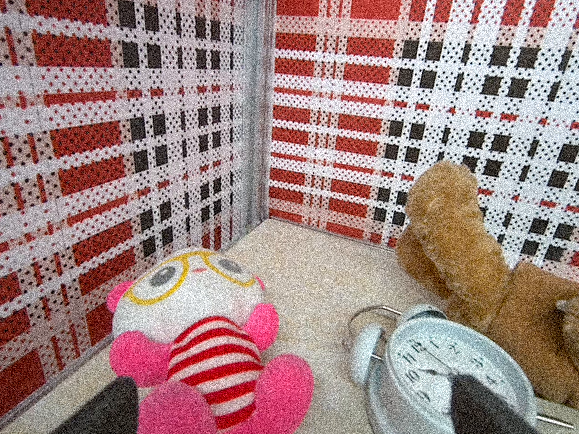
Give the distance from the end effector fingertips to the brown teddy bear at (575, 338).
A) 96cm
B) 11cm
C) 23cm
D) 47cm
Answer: C) 23cm
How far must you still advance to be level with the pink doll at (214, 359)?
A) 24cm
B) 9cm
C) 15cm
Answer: B) 9cm
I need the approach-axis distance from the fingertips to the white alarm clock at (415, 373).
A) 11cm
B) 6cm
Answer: A) 11cm
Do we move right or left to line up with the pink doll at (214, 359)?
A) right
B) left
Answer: B) left
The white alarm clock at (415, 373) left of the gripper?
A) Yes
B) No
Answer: B) No
